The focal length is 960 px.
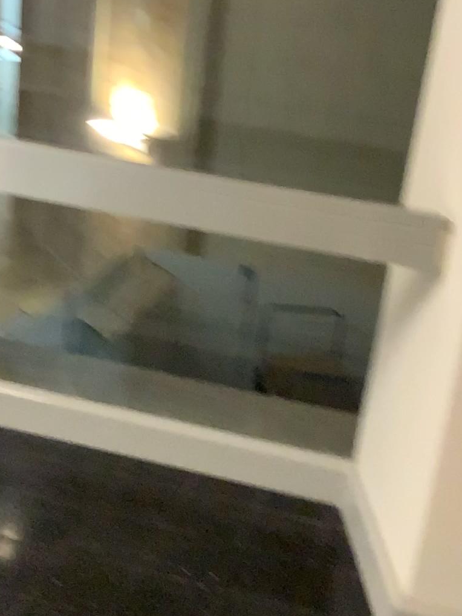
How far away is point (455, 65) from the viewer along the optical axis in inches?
81.3

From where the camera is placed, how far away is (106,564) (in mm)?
2334

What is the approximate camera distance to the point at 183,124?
2563mm

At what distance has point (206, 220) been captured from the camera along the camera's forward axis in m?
2.18

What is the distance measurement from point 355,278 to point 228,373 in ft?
1.85

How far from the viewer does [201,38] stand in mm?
2481

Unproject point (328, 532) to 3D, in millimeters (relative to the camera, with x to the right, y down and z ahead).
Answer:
(264, 608, 2579)

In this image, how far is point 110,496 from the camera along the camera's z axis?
2627mm

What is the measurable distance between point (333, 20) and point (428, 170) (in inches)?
20.7

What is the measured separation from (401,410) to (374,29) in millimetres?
927

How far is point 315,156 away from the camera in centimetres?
250

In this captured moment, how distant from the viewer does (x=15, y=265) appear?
2.81 metres

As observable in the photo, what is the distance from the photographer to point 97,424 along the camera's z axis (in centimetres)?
285

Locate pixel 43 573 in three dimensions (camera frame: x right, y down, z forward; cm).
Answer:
(-45, 63, 227)

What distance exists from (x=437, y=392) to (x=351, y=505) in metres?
0.67

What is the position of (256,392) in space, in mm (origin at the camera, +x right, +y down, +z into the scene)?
(79, 264, 2998)
